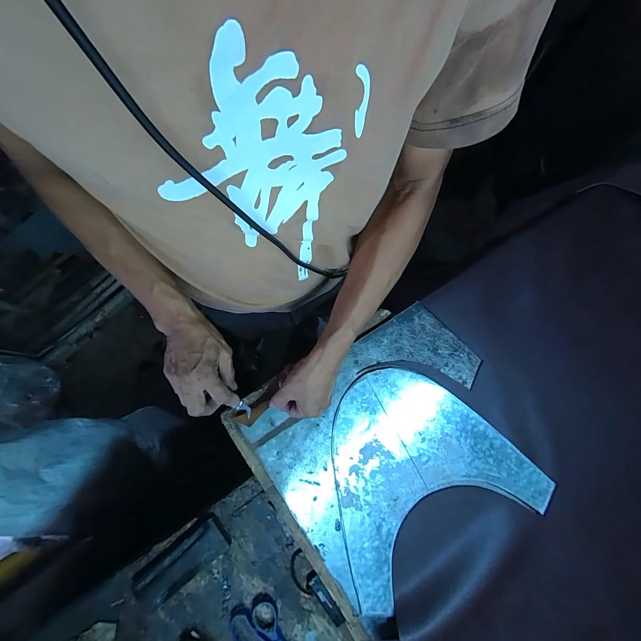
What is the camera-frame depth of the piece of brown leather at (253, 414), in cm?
43.5
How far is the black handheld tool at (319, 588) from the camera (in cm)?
44.4
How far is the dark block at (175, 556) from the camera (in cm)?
44.3
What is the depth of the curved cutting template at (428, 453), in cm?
45.4
